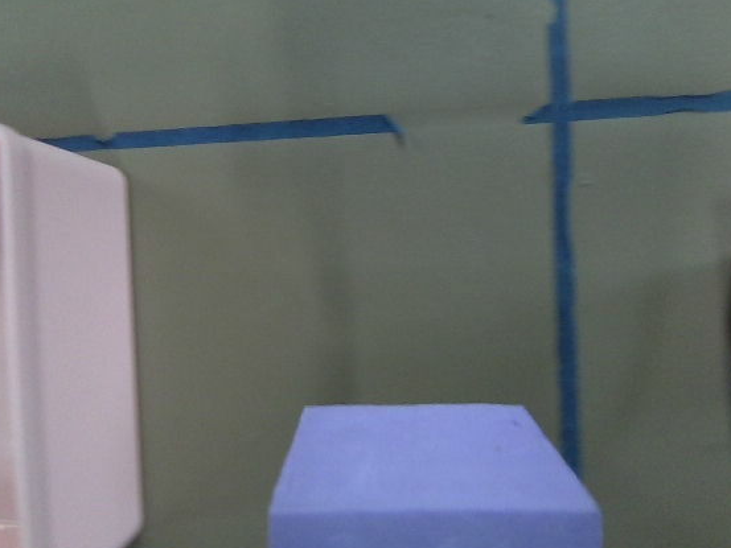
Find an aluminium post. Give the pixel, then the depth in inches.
This photo doesn't show any aluminium post.

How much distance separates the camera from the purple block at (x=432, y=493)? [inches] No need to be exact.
Roughly 5 inches.

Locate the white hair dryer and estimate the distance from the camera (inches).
This photo doesn't show any white hair dryer.

